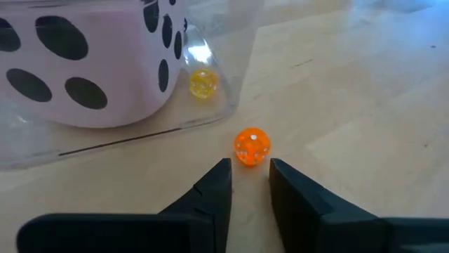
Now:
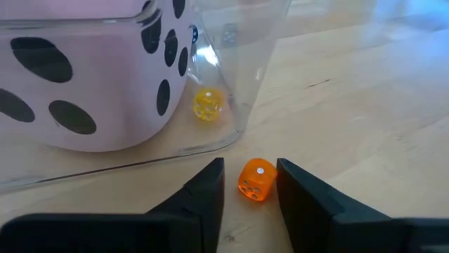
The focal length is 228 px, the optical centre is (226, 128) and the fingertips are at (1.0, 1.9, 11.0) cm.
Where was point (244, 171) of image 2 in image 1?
[239, 137]
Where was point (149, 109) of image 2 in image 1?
[152, 86]
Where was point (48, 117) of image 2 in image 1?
[64, 94]
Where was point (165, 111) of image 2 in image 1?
[165, 88]
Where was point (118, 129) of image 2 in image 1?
[127, 103]
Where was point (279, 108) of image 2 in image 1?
[267, 85]
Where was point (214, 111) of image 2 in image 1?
[209, 89]
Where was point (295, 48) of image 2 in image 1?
[278, 34]
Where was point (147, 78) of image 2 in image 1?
[149, 56]
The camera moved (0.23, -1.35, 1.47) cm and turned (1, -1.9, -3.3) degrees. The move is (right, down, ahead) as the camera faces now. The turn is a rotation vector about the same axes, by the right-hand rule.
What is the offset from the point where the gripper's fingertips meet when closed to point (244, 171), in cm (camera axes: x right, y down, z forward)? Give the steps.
In image 1: (239, 137)
Lens distortion: small
Corrected for the turn = (239, 137) rotated by (-1, 1.9, 3.3) degrees = (246, 142)
Shift in y = 142 - 171 = -29 px
Pixels from centre = 142 - 128 = 14 px
Depth = (focal length × move down - pixels from centre × move ahead) / shift = (228 × (-1.35) - 14 × 1.47) / (-29) = (-307.8 - 20.58) / (-29) = -328.38 / (-29) = 11.3 cm
Right of the camera = (x - centre x) × depth / focal length = (244 - 226) × 11.3 / 228 = 0.9 cm
Down from the camera = (y - centre y) × depth / focal length = (171 - 128) × 11.3 / 228 = 2.1 cm
Offset = (right, down, depth) - fingertips = (0.9, 2.1, 11.3) - (1.0, 1.9, 11.0) = (-0.1, 0.2, 0.3) cm
If I closed now, would that point be between the fingertips? yes
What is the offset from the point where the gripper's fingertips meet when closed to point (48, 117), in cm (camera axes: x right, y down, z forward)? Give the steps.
In image 1: (64, 94)
Lens distortion: small
Corrected for the turn = (64, 94) rotated by (-1, 1.9, 3.3) degrees = (78, 90)
Shift in x = 78 - 48 = 30 px
Pixels from centre = 78 - 226 = -148 px
Depth = (focal length × move right - pixels from centre × move ahead) / shift = (228 × 0.23 - (-148) × 1.47) / 30 = (52.44 - (-217.56)) / 30 = 270 / 30 = 9.0 cm
Right of the camera = (x - centre x) × depth / focal length = (48 - 226) × 9.0 / 228 = -7.0 cm
Down from the camera = (y - centre y) × depth / focal length = (117 - 128) × 9.0 / 228 = -0.4 cm
Offset = (right, down, depth) - fingertips = (-7.0, -0.4, 9.0) - (1.0, 1.9, 11.0) = (-8.0, -2.3, -2.0) cm
If I closed now, would that point be between the fingertips? no
